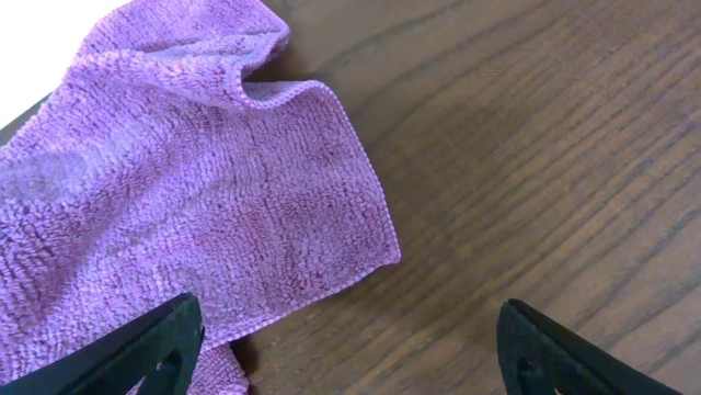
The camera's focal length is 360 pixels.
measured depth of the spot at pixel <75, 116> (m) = 0.153
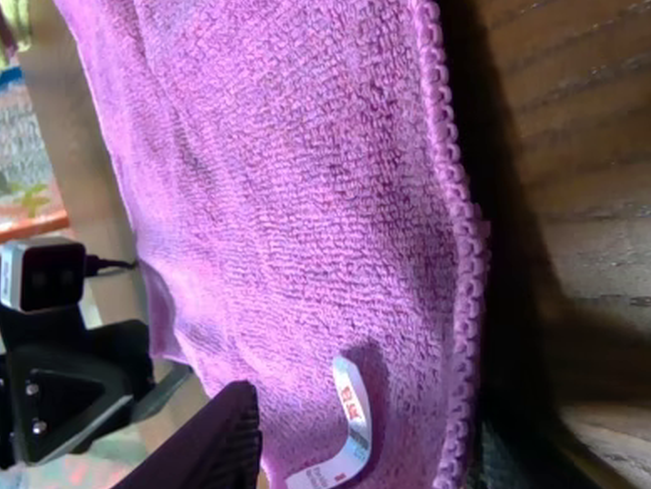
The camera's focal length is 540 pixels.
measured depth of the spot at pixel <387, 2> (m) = 0.082
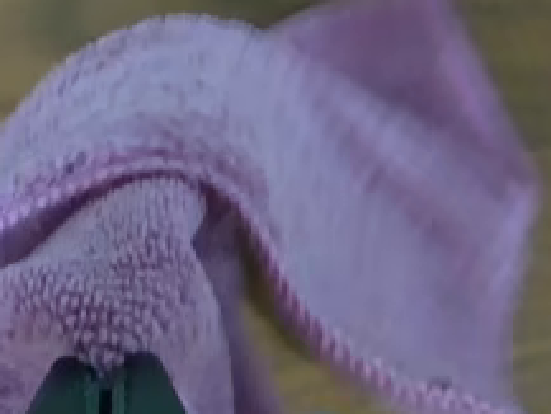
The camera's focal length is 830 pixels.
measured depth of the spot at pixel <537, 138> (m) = 0.337
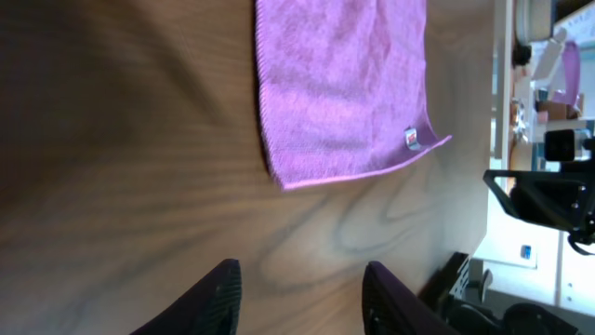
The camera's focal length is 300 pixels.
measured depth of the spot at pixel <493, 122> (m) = 0.872
